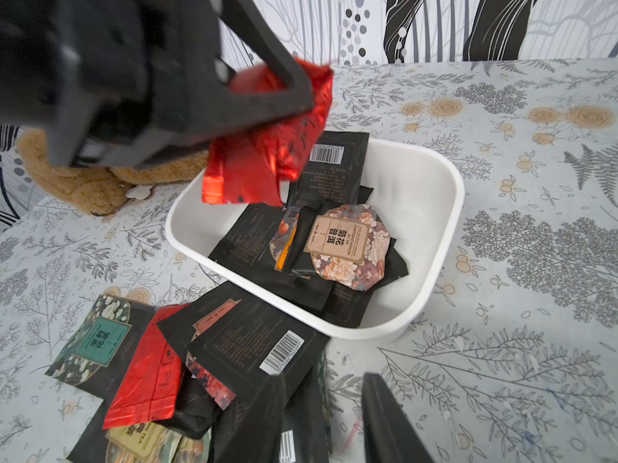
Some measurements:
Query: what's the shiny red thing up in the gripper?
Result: It's a small red foil packet.
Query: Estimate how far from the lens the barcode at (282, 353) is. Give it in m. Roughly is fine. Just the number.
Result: 0.21
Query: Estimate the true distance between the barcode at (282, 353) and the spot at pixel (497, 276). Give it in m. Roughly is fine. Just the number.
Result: 0.18
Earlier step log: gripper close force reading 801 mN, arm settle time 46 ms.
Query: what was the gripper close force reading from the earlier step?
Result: 801 mN
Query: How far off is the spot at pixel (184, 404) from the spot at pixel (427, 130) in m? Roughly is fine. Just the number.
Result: 0.36
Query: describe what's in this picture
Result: A dark gripper holds a shiny red packet above a white plastic bin with black packets in it, with more packets lying beside it on a plant-patterned cloth and a brown plush-looking item behind.
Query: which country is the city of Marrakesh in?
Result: Morocco
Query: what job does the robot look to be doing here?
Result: It seems to be moving small packets between the pile and the white bin.
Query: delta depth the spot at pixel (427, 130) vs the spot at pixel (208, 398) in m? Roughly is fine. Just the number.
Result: 0.13
